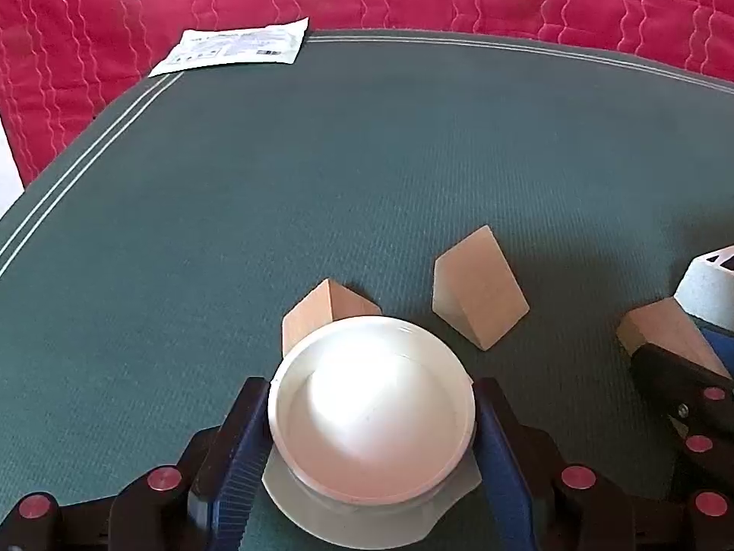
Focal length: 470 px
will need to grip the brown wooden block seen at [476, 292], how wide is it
Just about 1.3 inches.
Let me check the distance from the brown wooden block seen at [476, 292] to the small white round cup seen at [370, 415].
About 3.0 inches.
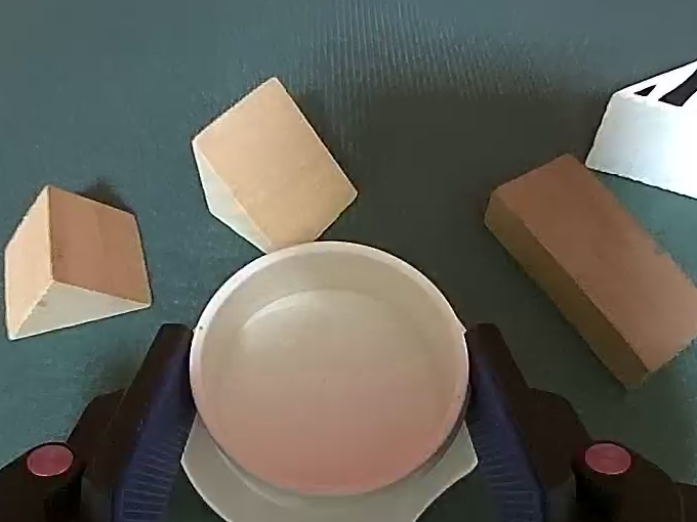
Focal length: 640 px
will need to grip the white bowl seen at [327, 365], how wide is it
Just about 1.9 inches.
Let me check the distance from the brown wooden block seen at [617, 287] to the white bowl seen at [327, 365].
About 2.8 inches.
